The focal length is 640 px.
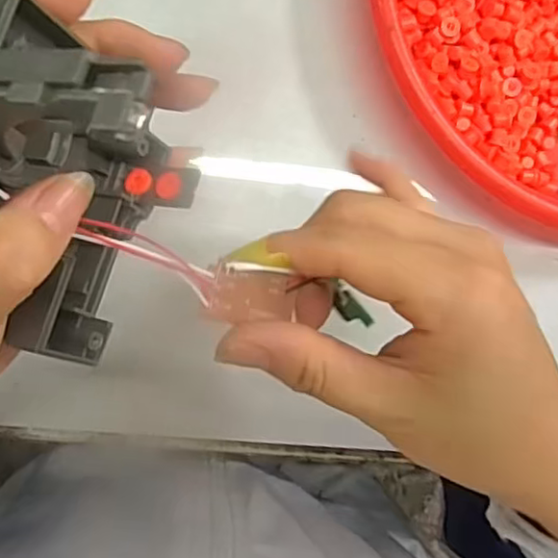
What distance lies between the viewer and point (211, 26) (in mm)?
303

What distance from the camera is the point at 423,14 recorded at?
29.4 cm

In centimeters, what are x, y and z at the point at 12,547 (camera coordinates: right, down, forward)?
(-11.8, 11.7, 29.7)

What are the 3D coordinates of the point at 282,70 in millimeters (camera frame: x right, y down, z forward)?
(1, -104, 308)

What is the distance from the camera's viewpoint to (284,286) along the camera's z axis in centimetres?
19.5

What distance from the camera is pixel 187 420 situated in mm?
318

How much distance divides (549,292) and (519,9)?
0.145 m

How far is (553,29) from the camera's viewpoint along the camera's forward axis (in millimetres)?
305

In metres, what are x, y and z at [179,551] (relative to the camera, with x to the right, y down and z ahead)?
(-0.037, 0.099, 0.250)

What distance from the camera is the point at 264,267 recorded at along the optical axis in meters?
0.191

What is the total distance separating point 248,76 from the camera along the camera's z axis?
1.008ft

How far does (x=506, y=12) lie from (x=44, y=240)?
0.251 m

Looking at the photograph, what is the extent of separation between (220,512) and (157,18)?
0.733 ft

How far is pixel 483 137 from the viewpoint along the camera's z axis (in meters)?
0.302

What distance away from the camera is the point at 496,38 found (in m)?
0.299

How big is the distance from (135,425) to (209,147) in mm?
137
